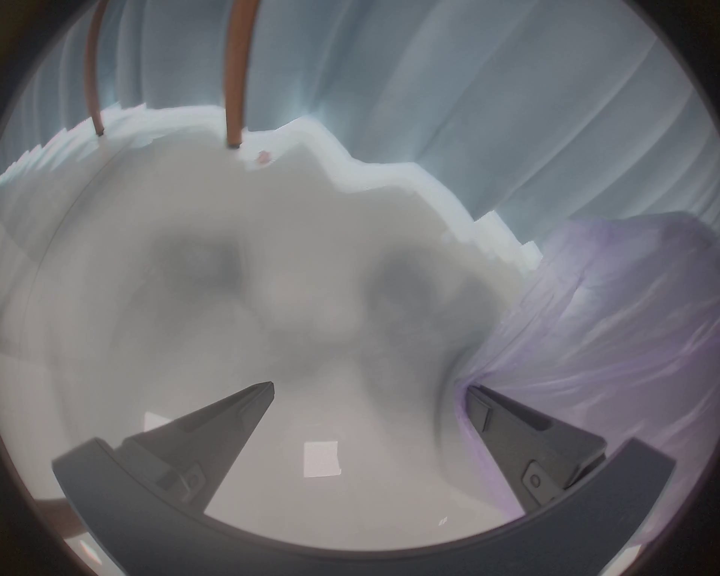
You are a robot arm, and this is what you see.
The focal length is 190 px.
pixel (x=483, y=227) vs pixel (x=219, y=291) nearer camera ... Pixel (x=219, y=291).
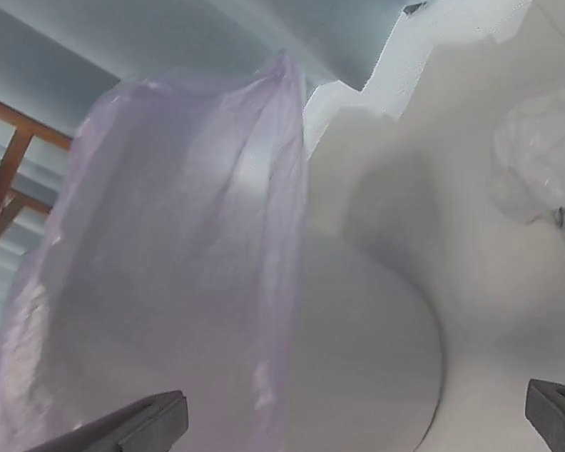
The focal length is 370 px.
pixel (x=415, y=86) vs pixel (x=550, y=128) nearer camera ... Pixel (x=550, y=128).
